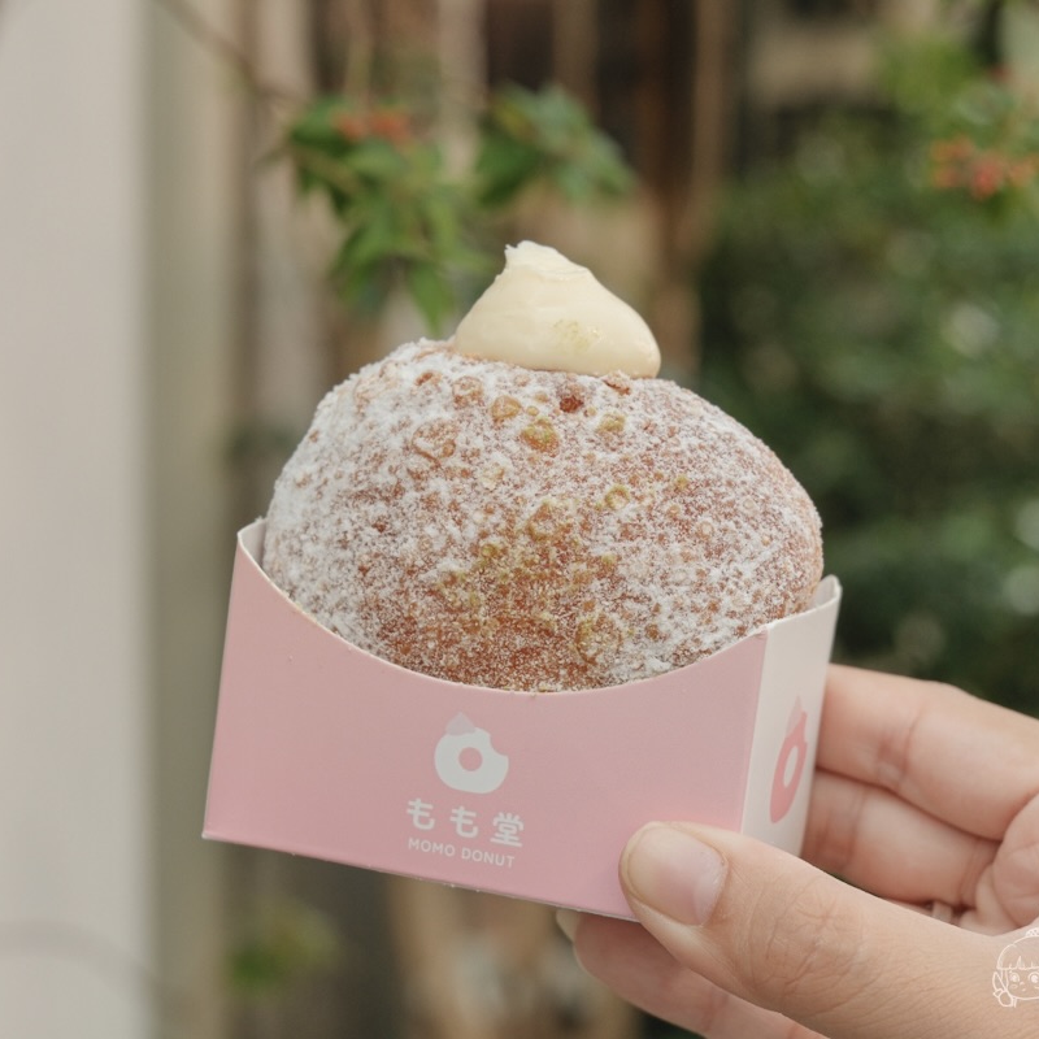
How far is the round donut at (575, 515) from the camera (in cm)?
46.2
